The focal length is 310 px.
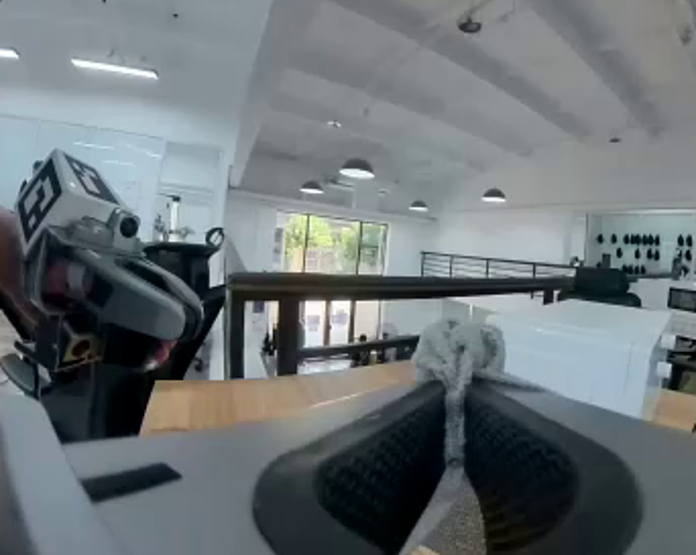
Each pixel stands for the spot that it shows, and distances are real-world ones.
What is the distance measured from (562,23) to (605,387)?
3.542 metres

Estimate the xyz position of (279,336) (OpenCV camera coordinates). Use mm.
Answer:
(-211, 180, 998)

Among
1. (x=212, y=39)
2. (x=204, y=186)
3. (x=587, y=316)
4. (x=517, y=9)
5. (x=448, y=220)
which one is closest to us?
(x=587, y=316)

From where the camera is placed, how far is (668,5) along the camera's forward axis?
1031 mm

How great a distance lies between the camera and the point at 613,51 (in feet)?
6.542

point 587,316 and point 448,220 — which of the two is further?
point 448,220

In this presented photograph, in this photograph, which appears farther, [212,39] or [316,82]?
[316,82]

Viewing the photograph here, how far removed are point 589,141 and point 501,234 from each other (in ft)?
8.453

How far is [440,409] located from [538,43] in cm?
409.5

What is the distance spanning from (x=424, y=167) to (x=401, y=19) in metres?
3.863

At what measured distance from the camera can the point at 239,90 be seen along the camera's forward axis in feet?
13.978

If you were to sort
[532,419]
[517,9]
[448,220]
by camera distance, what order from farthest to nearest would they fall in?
[448,220] → [517,9] → [532,419]

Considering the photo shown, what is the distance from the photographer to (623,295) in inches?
49.93

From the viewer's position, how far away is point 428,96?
13.554 feet

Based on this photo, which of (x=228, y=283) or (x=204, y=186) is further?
(x=204, y=186)

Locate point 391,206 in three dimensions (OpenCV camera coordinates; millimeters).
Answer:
(895, -1529, 6541)

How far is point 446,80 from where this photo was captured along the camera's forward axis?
3.653 metres

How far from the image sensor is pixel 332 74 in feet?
12.894

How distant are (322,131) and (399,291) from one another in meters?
5.179

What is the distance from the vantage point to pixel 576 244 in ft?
14.838

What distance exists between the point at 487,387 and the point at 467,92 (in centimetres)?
493.3

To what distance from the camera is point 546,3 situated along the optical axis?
1774 mm

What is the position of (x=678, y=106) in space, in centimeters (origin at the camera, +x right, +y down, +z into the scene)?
(450.6, -240.4, 222.0)
